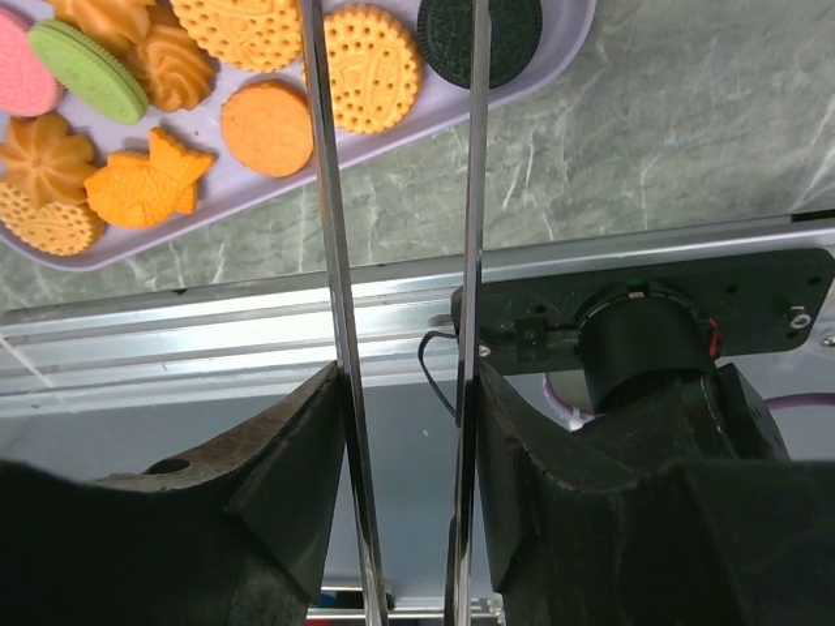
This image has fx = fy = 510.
If the gripper stays where it is, which is farther from its fingertips, the golden cookie at (59, 228) or the small orange cookie at (265, 118)? The golden cookie.
Which way — left or right — should the gripper slide to avoid the pink cookie at (30, 91)? Right.
For moving the golden cookie at (59, 228) to the pink cookie at (30, 91), state the direction in the image: up or down. Up.
